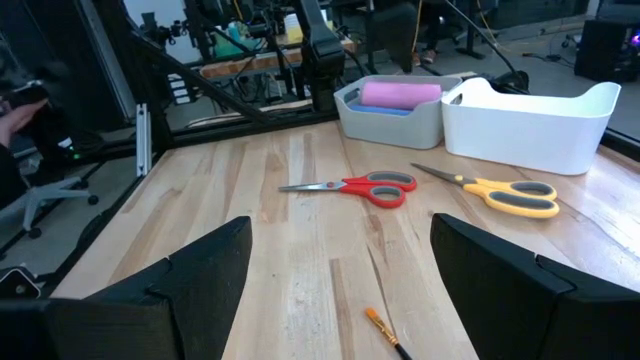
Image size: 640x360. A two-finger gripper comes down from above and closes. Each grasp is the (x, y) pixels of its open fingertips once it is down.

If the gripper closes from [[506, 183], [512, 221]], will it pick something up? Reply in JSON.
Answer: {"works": true}

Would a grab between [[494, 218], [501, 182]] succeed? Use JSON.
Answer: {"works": true}

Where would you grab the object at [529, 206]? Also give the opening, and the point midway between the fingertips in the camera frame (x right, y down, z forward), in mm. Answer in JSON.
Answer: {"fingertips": [[496, 221], [503, 181]], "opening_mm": 86, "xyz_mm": [215, 25, 381]}

